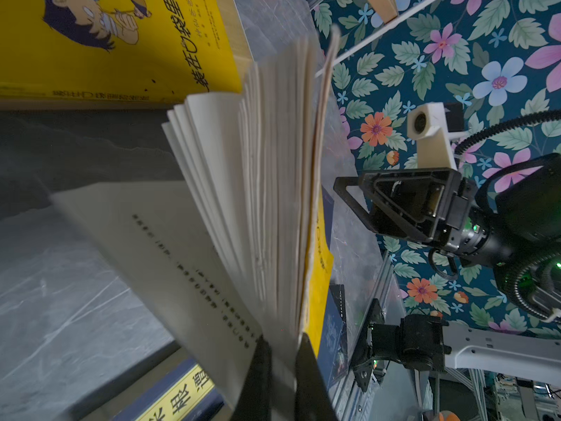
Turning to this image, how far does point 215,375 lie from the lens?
3.69 inches

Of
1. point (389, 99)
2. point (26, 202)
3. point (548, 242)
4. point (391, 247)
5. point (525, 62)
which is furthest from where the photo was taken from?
point (391, 247)

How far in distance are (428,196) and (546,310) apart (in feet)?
0.608

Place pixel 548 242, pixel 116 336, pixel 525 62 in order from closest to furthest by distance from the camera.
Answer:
pixel 116 336
pixel 548 242
pixel 525 62

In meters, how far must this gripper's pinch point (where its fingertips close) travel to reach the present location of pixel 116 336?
0.162

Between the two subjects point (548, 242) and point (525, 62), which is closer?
point (548, 242)

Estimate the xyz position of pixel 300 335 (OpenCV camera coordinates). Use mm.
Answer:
(7, 40, 79)

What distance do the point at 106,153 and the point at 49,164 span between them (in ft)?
0.122

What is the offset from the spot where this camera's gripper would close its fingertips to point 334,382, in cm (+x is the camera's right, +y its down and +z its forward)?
(8.8, 21.3, 28.8)

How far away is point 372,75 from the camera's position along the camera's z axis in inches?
25.06

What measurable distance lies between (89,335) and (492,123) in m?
0.775

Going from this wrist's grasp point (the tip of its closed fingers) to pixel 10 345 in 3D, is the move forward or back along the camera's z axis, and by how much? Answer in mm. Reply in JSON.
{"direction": "forward", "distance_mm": 51}

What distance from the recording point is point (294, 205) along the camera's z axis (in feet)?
0.262

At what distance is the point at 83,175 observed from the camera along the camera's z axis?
18.8cm

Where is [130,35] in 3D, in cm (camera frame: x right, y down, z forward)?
(-11.4, -12.5, 18.5)

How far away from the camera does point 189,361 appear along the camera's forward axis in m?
0.206

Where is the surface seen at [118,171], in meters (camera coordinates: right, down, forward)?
(-0.139, -0.031, 0.207)

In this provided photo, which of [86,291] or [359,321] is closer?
[86,291]

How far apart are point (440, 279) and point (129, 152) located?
0.835 metres

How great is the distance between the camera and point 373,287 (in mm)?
614

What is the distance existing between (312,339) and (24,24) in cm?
24.8

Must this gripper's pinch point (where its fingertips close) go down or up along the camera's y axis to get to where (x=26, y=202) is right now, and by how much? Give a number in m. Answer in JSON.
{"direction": "up", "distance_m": 0.057}

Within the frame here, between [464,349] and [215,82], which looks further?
[464,349]

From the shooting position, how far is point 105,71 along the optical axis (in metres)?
0.167

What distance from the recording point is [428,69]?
0.568 m

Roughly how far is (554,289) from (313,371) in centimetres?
31.3

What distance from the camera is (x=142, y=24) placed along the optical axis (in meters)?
0.193
